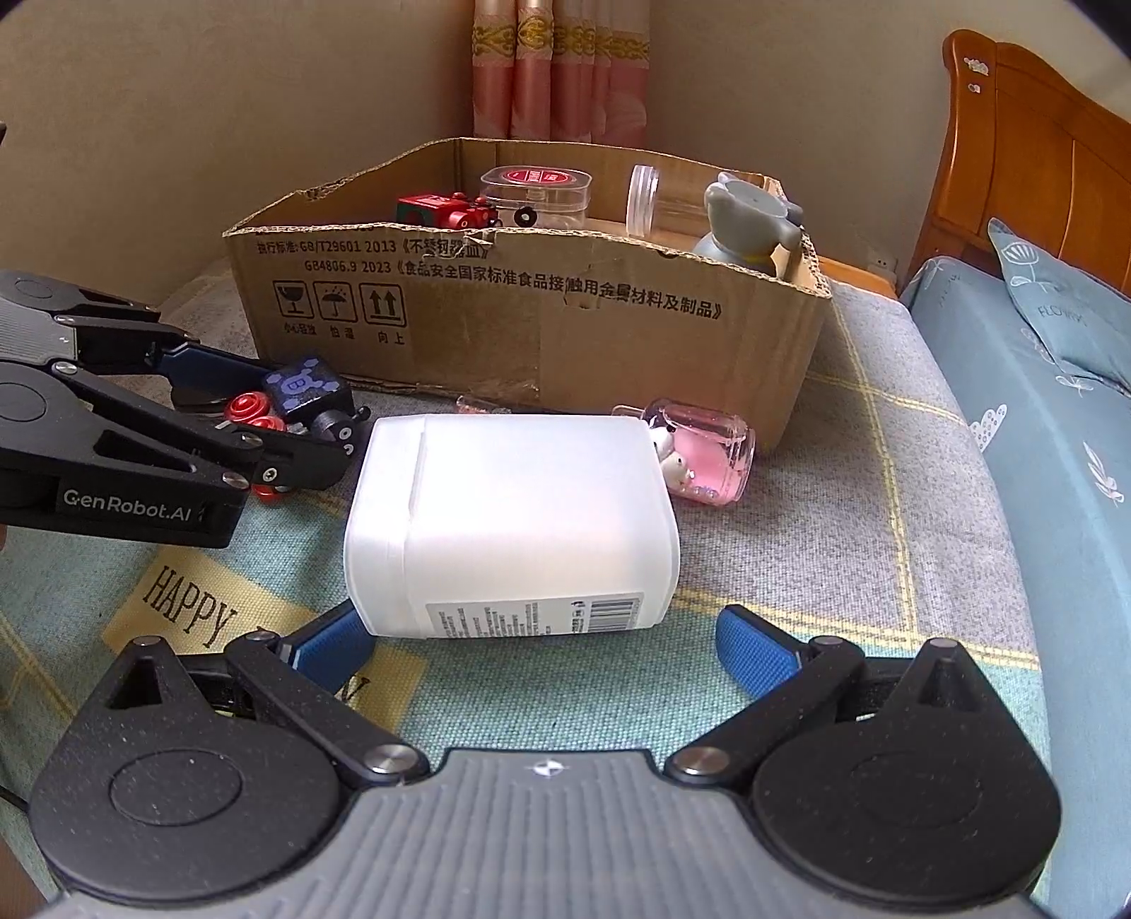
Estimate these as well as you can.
Measured from the camera, the farther of the frosted white plastic container seen at 485,524 and the cardboard box seen at 571,320 is the cardboard box.
From the image, the width of the frosted white plastic container seen at 485,524 is estimated at 8.1 cm.
